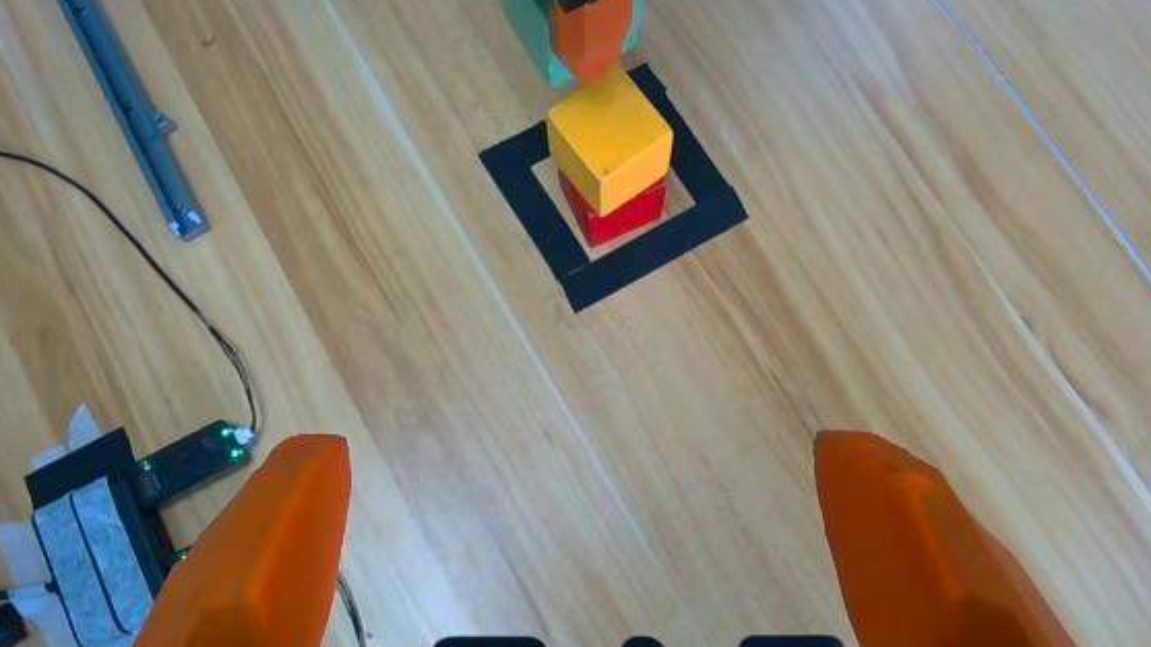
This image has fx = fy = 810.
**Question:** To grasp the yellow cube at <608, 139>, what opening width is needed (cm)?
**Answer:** 4.9 cm

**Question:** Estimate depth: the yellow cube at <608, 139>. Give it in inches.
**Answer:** 13.4 in

